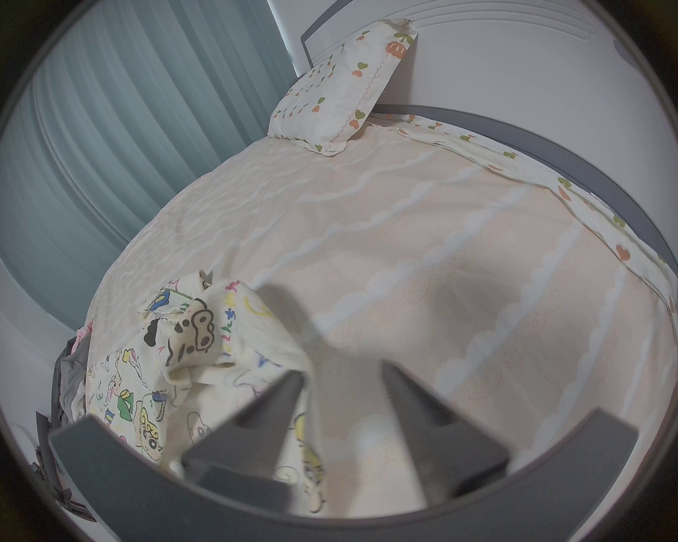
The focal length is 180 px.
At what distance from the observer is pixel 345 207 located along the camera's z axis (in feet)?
0.654

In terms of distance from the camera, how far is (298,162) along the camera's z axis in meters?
0.347

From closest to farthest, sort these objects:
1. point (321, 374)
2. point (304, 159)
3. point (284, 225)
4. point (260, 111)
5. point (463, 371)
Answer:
point (463, 371)
point (321, 374)
point (284, 225)
point (304, 159)
point (260, 111)

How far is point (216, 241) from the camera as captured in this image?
0.827 feet

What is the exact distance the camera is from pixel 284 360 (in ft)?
0.254

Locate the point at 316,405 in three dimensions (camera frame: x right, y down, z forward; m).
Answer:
(-0.014, 0.084, 0.098)

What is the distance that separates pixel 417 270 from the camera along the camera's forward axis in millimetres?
131

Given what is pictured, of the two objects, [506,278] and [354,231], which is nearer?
[506,278]

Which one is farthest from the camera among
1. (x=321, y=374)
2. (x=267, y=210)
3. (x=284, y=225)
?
(x=267, y=210)

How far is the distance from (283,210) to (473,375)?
255mm

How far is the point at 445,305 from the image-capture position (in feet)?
0.362

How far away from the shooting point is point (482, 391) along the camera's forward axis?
7.4 centimetres

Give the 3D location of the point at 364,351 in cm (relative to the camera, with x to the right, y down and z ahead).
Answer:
(1.7, 5.0, 10.9)

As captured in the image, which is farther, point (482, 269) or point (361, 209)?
point (361, 209)

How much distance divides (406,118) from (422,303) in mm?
547

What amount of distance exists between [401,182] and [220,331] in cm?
23.9

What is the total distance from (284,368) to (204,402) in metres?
0.110

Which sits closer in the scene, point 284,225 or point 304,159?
point 284,225

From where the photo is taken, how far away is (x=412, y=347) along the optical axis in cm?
10.2

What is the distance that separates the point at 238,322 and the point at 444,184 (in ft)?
0.803

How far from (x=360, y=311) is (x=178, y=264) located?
0.334 m

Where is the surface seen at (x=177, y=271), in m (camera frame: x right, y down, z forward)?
(-0.276, 0.001, 0.250)

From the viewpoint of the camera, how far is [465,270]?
0.119 meters
